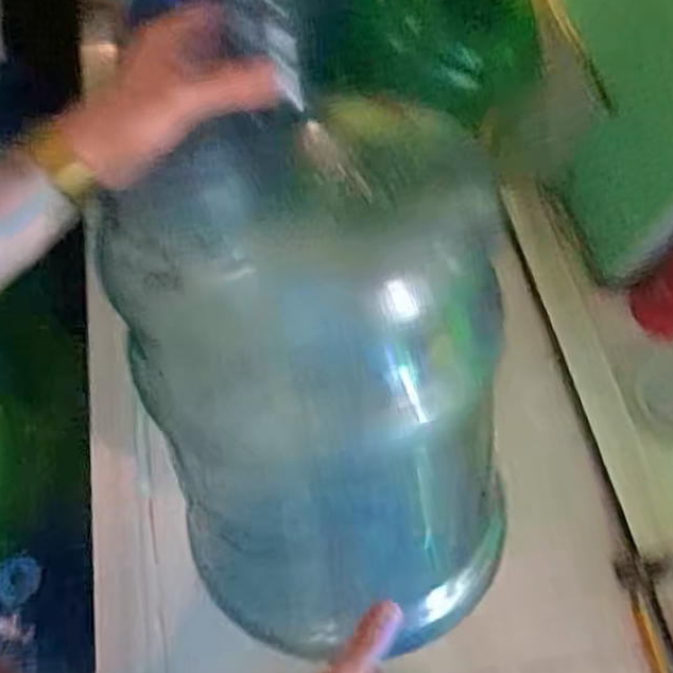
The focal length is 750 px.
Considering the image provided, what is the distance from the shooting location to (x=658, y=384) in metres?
0.908

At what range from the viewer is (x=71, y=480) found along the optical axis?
2.970 ft

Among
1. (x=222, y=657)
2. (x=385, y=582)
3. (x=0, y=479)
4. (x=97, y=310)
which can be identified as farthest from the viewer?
(x=0, y=479)

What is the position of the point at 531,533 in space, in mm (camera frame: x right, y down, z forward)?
(185, 188, 814)

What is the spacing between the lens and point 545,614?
793mm

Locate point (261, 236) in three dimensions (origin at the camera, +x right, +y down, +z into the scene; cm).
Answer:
(-6.3, -8.2, 58.8)

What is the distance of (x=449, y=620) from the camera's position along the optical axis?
1.941 ft

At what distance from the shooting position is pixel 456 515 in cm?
54.8

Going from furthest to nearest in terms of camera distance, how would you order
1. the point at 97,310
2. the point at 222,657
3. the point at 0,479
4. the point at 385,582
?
the point at 0,479, the point at 222,657, the point at 97,310, the point at 385,582

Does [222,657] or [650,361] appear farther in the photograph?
[650,361]

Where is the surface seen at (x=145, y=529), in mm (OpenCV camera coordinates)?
(-192, 183, 749)

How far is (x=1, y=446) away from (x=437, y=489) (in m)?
0.582

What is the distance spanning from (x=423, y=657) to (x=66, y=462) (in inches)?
17.61

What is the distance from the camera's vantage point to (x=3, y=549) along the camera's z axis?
34.95 inches

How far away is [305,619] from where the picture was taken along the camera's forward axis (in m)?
0.582

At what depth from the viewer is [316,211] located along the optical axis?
559 millimetres

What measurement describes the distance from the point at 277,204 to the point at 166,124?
0.528 ft

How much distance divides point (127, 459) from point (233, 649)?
20.0 cm

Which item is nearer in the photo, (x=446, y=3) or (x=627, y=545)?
(x=627, y=545)

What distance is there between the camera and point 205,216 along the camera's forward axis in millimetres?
576

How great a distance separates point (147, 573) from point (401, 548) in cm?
31.7

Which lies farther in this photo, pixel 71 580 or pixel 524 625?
pixel 71 580

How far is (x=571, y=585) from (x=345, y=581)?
321 mm
